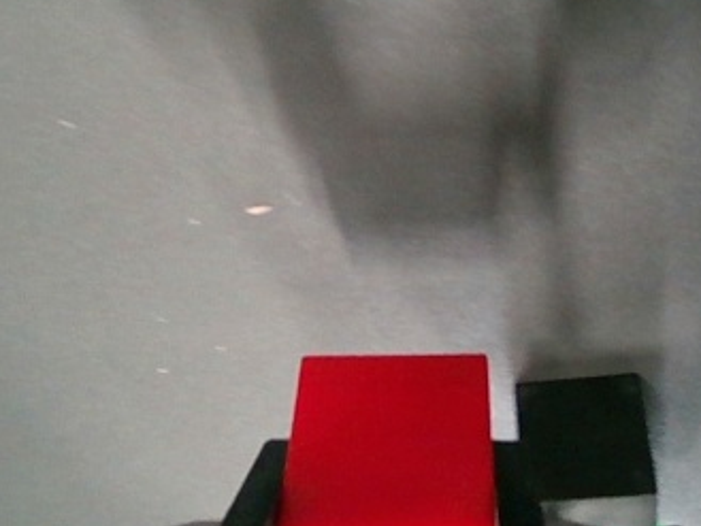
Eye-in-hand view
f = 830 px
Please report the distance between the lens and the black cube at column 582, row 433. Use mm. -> 213 millimetres from the camera.
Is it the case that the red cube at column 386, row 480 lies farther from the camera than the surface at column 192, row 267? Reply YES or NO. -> NO.
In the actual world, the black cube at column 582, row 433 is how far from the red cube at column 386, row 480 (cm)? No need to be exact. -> My estimate is 10 centimetres.
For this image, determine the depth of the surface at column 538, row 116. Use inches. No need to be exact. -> Roughly 6 inches from the viewpoint.
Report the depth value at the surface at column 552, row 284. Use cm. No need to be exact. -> 19 centimetres.
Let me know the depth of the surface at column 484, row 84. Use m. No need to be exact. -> It's about 0.14 metres away.
